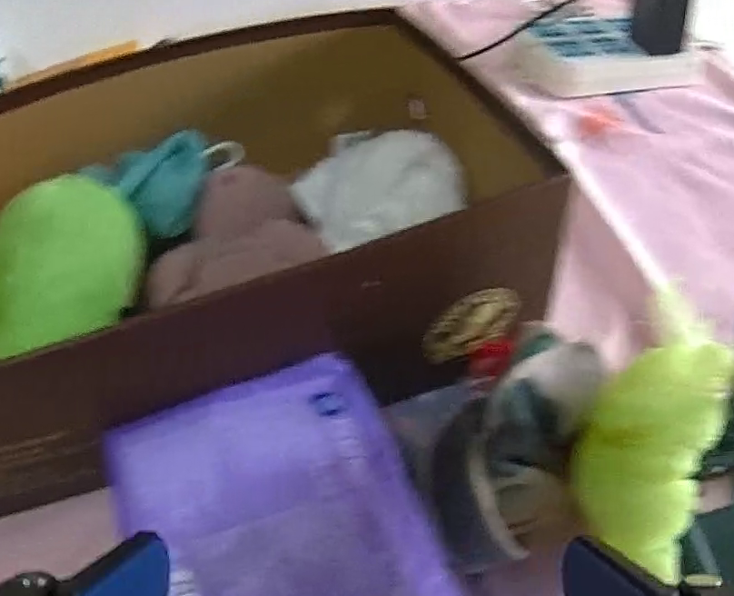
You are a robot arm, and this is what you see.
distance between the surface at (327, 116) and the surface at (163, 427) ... 25.1 cm
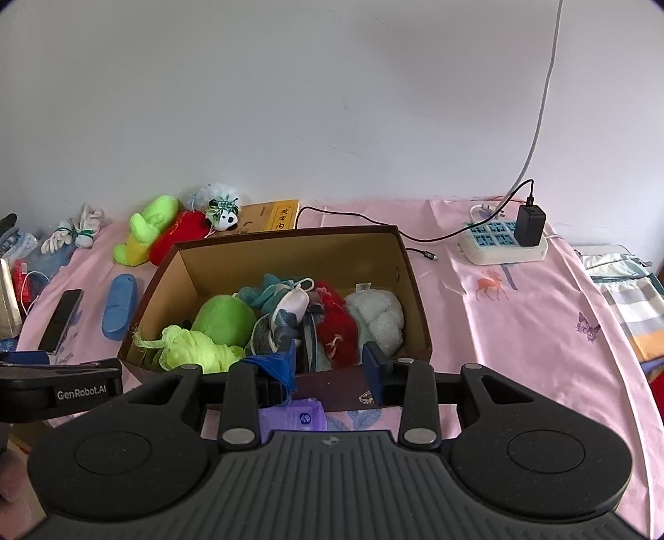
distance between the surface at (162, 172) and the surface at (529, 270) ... 77.7 cm
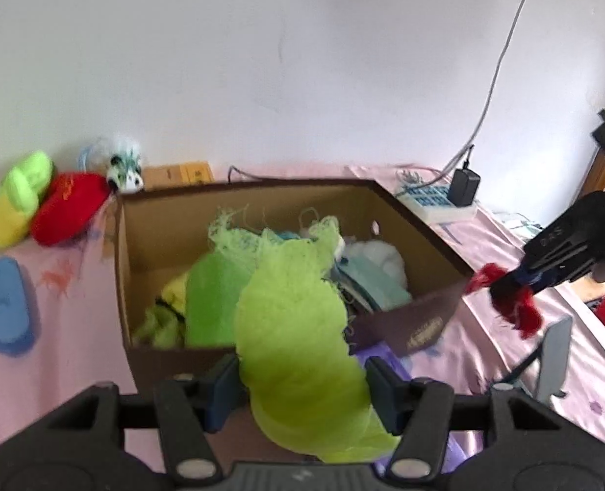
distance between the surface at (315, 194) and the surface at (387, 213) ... 9.3 cm
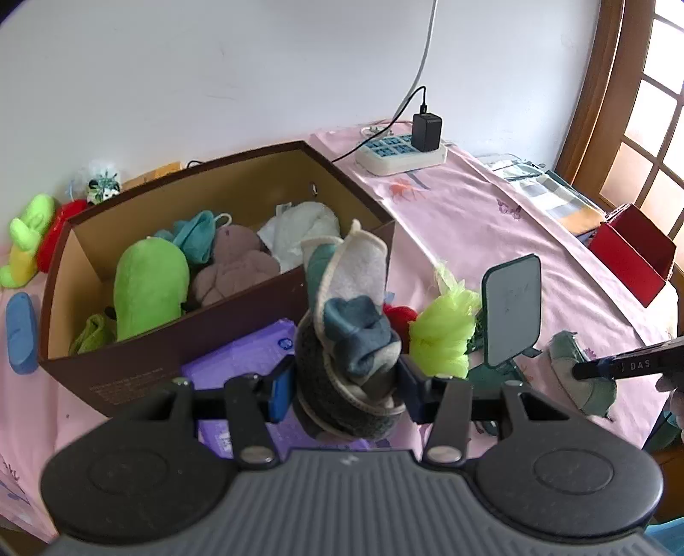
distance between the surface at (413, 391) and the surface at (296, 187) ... 35.2 cm
